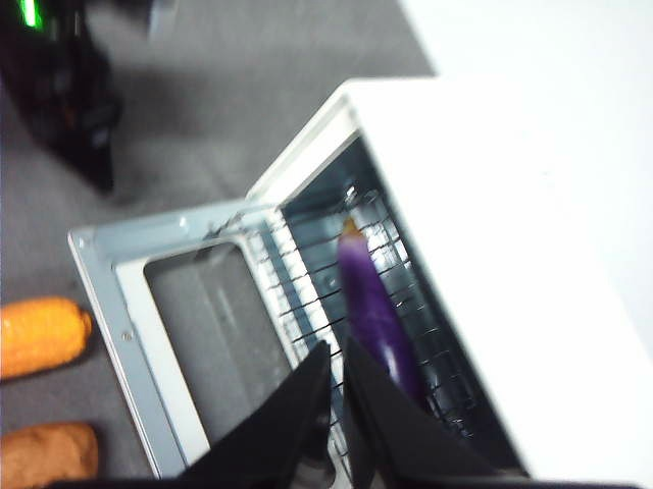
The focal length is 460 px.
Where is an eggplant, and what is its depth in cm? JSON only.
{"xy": [375, 310], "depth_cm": 36.5}
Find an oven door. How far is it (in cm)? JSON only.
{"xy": [122, 295], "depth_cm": 34.3}
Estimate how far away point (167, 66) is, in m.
0.49
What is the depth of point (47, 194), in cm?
37.7
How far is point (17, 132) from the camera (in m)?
0.38
